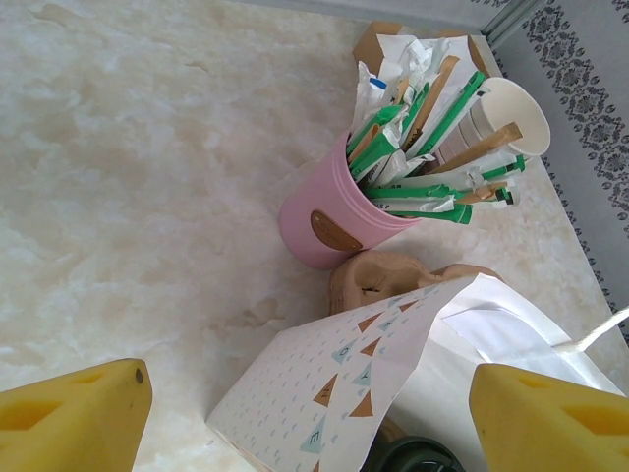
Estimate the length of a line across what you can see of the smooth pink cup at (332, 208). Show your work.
Actual span ≈ 8.7 cm
Edge pixels: (308, 178), (365, 249)
Span in the image = √((365 - 308)² + (249 - 178)²) = 91 px
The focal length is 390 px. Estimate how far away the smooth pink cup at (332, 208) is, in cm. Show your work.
Distance = focal length × actual span / span in the image = 390 × 8.7 / 91 = 37.3 cm
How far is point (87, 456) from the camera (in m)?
0.069
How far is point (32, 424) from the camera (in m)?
0.071
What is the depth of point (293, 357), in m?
0.255
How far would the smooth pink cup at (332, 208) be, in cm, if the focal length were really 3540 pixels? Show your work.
Distance = focal length × actual span / span in the image = 3540 × 8.7 / 91 = 338.4 cm
